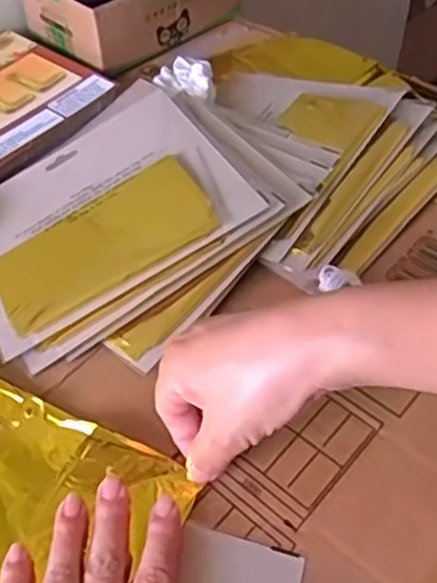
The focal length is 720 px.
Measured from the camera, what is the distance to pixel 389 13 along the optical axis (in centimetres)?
168.9

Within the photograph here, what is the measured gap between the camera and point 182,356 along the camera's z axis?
0.37 m

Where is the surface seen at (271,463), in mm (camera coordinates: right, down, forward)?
(29, 96, 413)

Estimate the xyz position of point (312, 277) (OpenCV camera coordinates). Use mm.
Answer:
(62, -10, 486)

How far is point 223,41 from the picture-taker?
716 millimetres

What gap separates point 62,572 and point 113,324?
15.7cm

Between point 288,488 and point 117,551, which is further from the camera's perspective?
point 288,488

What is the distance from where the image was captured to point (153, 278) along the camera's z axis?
0.46 metres

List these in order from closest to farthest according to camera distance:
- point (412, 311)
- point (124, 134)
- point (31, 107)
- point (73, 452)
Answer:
point (412, 311), point (73, 452), point (124, 134), point (31, 107)

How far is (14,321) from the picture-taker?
45.9 cm

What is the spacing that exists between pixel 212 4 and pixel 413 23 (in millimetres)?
1244

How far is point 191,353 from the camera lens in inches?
14.24

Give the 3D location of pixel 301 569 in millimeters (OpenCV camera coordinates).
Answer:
(41, 140, 376)

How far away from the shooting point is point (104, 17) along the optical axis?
0.63 metres

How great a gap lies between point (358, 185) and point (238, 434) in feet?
0.82

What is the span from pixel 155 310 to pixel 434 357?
189mm

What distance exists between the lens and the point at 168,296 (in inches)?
18.11

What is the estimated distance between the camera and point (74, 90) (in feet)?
2.06

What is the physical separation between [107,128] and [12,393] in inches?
8.97

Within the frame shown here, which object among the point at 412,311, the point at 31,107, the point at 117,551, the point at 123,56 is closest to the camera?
the point at 412,311

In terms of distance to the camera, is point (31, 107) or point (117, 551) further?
point (31, 107)

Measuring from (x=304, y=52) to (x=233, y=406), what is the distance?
460mm
